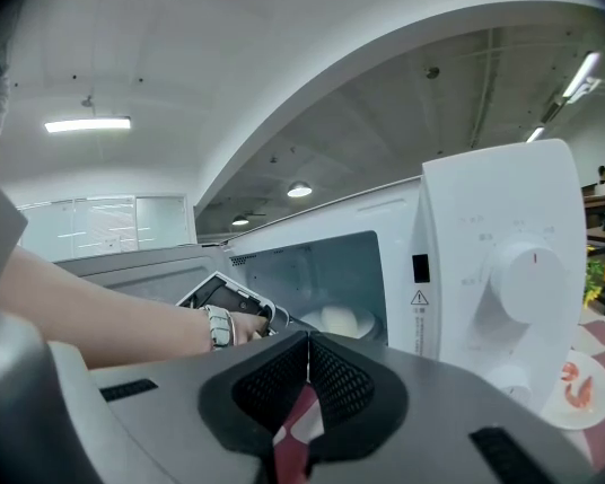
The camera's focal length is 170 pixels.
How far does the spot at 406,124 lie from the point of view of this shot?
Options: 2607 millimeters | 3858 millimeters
2607 millimeters
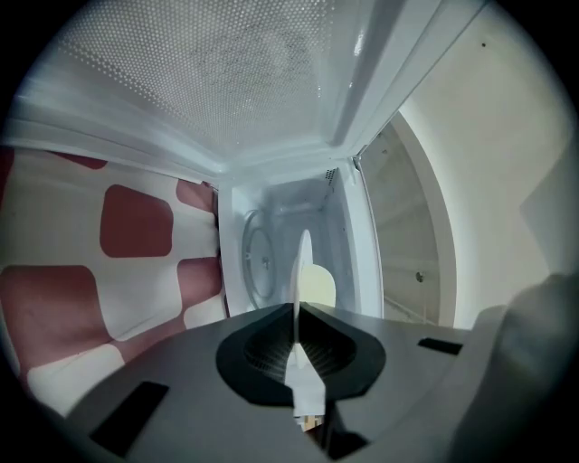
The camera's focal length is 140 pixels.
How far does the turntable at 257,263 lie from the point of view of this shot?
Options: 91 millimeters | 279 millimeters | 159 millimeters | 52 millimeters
279 millimeters
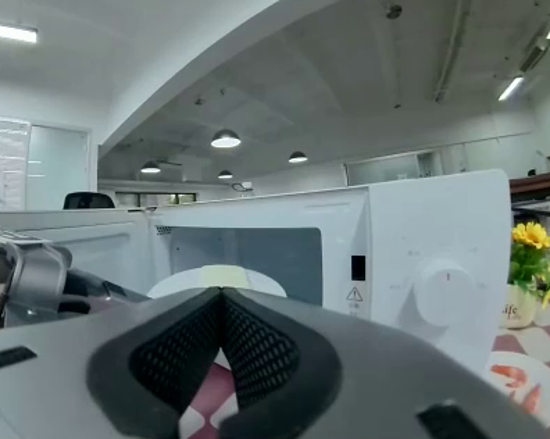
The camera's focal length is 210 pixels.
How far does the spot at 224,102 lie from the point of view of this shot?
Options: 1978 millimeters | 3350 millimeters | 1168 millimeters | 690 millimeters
3350 millimeters
